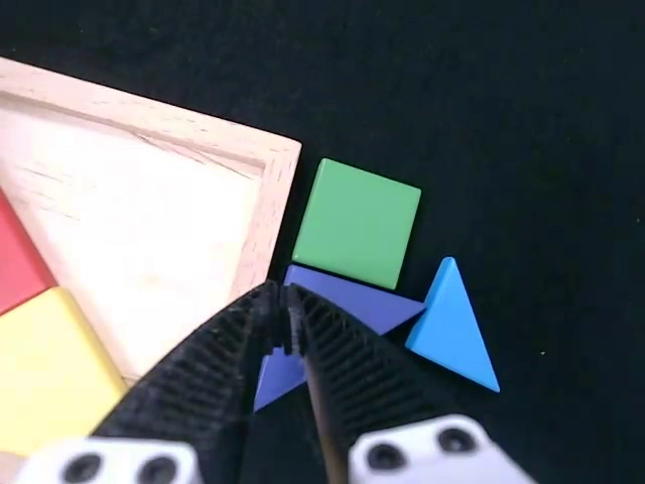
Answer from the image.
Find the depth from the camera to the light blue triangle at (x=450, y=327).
0.152 meters
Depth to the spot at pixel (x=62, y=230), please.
0.144 meters
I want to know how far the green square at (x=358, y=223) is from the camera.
0.150 meters
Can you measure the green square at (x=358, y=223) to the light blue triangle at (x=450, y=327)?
0.046 meters
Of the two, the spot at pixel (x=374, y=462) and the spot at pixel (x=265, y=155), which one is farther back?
The spot at pixel (x=265, y=155)
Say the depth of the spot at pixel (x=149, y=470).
0.072 meters
